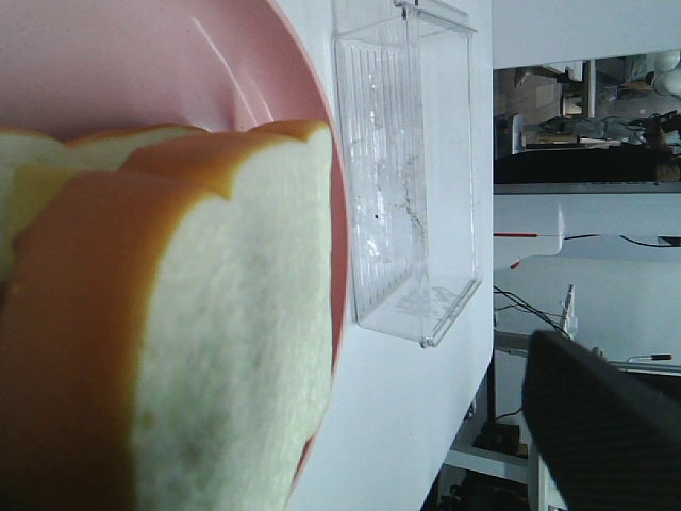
Say the move that gets the fingers lined up with the pink plate located at column 88, row 66.
Left: 0.071 metres, then up: 0.063 metres.
Along the tool's pointing axis, how far past the tip is the pink plate located at column 88, row 66?
0.059 metres.
